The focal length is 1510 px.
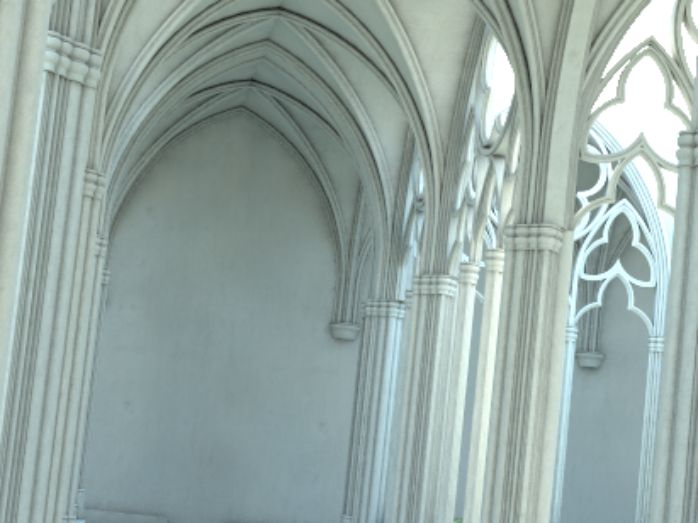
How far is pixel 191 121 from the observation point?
26074 millimetres

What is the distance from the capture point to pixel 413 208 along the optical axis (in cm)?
2208

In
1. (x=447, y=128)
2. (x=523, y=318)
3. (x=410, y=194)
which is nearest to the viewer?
(x=523, y=318)

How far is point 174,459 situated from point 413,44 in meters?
10.7

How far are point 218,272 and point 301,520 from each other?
469 centimetres

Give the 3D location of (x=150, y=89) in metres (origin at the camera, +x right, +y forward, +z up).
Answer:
(-2.90, 21.97, 2.51)

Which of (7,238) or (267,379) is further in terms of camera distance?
(267,379)

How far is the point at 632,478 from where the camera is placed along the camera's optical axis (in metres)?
27.8

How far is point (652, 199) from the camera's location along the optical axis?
24.0 meters

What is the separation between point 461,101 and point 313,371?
918 cm

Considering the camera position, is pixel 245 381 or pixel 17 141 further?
pixel 245 381

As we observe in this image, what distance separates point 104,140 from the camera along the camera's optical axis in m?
18.8

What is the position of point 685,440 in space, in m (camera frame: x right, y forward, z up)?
(2.22, 9.98, -1.18)

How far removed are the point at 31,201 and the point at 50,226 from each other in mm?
236

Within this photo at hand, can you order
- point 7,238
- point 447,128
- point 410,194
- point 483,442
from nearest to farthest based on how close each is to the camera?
point 7,238 → point 483,442 → point 447,128 → point 410,194

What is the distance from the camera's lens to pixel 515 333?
14637 mm

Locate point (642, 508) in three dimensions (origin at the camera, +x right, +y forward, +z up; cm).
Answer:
(457, 2344, -385)

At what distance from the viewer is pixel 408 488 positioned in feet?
62.1

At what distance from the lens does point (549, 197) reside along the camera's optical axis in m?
14.7

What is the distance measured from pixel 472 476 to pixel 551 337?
2.27 m

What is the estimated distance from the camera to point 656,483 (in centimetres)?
1004

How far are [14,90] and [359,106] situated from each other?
57.0ft

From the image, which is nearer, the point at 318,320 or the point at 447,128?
the point at 447,128
